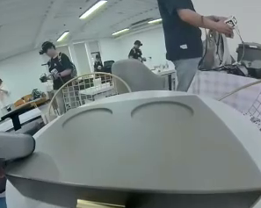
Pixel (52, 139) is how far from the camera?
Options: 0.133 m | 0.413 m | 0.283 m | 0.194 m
0.133 m
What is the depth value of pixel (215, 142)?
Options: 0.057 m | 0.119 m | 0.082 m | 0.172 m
0.119 m
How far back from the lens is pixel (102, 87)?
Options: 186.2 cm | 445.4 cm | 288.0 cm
186.2 cm
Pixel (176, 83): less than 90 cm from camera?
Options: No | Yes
No
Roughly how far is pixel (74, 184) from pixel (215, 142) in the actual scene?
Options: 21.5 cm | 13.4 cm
13.4 cm
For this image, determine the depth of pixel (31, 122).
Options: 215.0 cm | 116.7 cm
116.7 cm
